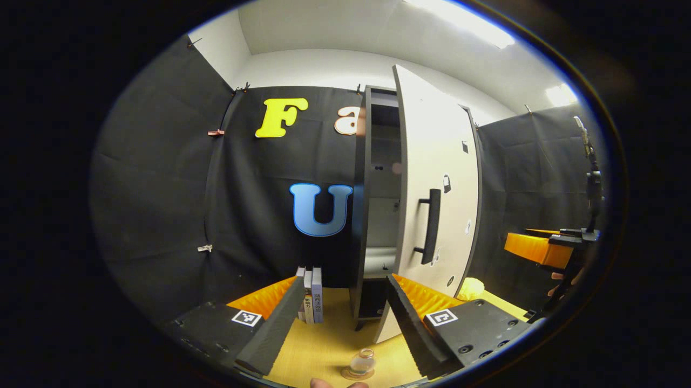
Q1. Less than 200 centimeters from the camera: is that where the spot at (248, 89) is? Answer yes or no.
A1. yes

